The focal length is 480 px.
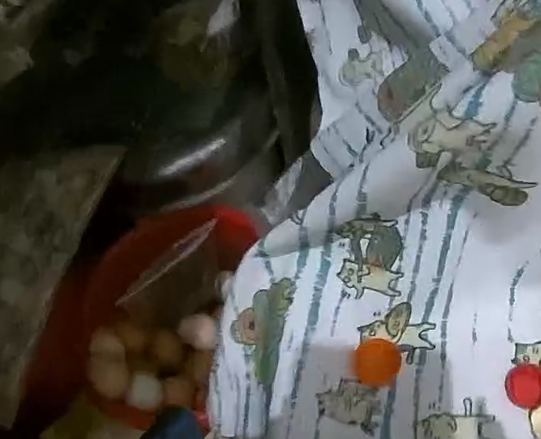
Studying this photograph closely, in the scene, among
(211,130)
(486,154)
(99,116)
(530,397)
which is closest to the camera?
(486,154)

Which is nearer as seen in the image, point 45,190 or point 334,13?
point 334,13

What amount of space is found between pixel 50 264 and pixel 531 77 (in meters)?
0.41

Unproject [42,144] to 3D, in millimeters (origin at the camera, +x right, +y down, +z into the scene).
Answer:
(-274, -91, 518)

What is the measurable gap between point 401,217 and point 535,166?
0.308ft

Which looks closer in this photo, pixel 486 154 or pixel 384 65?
pixel 486 154

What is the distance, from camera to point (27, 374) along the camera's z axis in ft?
1.18

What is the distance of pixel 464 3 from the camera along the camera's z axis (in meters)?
0.31

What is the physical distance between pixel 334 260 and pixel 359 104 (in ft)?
0.39

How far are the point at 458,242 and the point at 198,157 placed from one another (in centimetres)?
30.8

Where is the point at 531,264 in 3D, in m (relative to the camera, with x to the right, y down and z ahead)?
(0.171, 0.028, 0.282)

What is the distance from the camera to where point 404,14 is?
13.04 inches

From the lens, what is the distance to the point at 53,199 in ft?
1.53

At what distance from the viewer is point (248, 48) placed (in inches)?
17.38

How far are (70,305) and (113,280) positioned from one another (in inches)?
2.42

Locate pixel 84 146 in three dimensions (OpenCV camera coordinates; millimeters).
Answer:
(-210, -82, 503)

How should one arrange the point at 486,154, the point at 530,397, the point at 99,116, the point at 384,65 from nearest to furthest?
the point at 486,154 < the point at 530,397 < the point at 384,65 < the point at 99,116

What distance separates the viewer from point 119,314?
0.49 meters

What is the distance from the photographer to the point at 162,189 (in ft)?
1.71

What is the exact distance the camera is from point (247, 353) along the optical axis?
341 mm

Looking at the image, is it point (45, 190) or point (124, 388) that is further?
point (45, 190)

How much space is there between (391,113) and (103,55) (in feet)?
0.87

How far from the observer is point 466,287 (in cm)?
29.9
